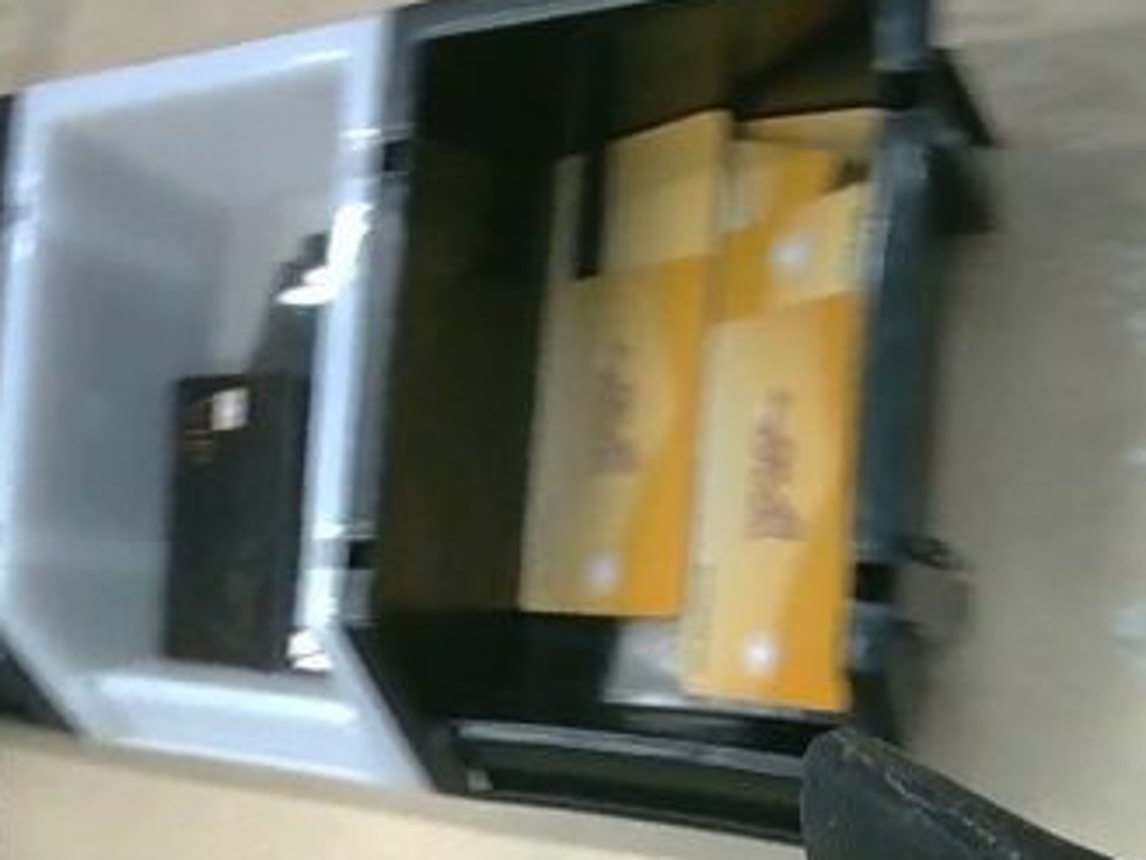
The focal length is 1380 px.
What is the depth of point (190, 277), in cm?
42.2
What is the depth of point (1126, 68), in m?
0.299
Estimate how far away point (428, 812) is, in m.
0.384
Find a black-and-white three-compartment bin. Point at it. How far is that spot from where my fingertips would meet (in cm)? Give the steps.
Where the fingertips would meet: at (393, 762), depth ≈ 15.0 cm
Black-and-white three-compartment bin: at (12, 284), depth ≈ 37.2 cm
Ahead = object depth - fingertip depth = 37.2 - 15.0 = 22.2 cm
Right of the fingertips ≈ -10.5 cm
Down from the fingertips ≈ -10.6 cm
Straight-line distance = sqrt(ahead^2 + right^2 + down^2) = sqrt(22.2^2 + (-10.5)^2 + (-10.6)^2) = 26.7 cm
